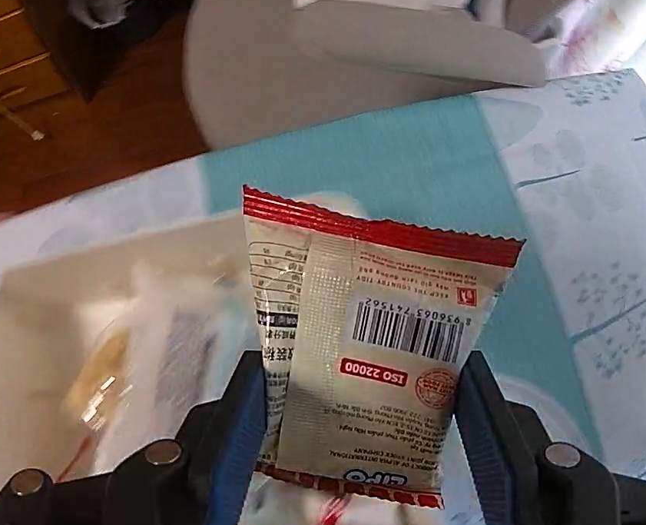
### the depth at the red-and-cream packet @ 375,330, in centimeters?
About 11 centimeters from the camera.

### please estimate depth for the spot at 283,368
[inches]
About 4 inches.

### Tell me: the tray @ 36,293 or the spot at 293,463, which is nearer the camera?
The spot at 293,463, by the look of it.

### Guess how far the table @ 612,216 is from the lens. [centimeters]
It's roughly 35 centimeters from the lens.

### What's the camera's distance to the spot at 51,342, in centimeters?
Around 31 centimeters.

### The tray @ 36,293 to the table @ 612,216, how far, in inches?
roughly 17 inches

